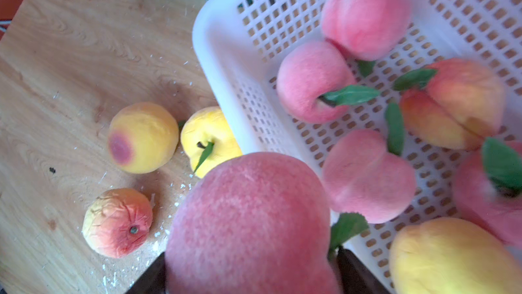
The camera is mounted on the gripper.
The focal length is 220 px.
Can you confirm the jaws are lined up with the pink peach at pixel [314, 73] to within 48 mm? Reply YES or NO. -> NO
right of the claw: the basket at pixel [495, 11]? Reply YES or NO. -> YES
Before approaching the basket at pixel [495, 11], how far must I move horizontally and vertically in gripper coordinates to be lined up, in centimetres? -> Aligning the claw with the basket at pixel [495, 11] in the gripper's frame takes 21.0 cm right and 9.4 cm up.
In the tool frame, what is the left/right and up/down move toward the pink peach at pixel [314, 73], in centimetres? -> The gripper should go 4.8 cm right and 4.9 cm up.
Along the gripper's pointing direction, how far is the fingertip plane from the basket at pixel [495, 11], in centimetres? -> 15.9 cm more.
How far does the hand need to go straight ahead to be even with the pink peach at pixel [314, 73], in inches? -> The pink peach at pixel [314, 73]: 5.2 in.
